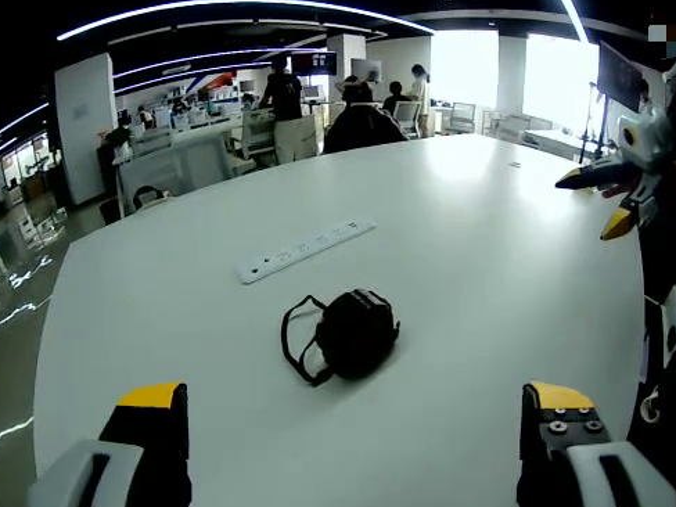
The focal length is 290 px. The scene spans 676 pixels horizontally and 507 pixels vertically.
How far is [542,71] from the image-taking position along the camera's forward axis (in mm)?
3527

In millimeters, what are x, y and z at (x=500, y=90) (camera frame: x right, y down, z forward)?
(3038, -3158, 4311)

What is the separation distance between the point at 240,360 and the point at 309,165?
86.4 centimetres

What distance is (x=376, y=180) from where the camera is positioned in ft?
2.883

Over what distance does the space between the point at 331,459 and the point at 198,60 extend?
7.489 m

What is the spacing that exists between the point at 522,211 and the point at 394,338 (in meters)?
0.582

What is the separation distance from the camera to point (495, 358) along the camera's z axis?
0.308 m

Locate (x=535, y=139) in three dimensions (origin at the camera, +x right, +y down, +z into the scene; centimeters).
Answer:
(238.7, -142.4, 277.5)

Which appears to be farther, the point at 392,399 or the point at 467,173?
the point at 467,173

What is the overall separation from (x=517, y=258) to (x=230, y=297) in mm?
518

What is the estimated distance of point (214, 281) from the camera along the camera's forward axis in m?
0.472

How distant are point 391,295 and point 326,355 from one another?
0.159 m

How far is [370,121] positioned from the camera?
4.955 ft

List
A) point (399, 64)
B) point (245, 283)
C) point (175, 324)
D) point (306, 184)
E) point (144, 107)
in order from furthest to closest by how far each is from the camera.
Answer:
point (399, 64)
point (144, 107)
point (306, 184)
point (245, 283)
point (175, 324)

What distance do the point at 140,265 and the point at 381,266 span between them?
506mm

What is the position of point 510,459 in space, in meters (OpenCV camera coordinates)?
(0.163, 0.205, 0.195)

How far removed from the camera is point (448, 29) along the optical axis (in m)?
4.427

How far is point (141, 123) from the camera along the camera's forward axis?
385.1 cm

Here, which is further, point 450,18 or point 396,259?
point 450,18

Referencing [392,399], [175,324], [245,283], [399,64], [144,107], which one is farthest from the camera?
[399,64]

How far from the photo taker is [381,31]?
17.047 ft

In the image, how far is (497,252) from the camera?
50.3 cm

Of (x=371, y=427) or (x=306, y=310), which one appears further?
(x=306, y=310)
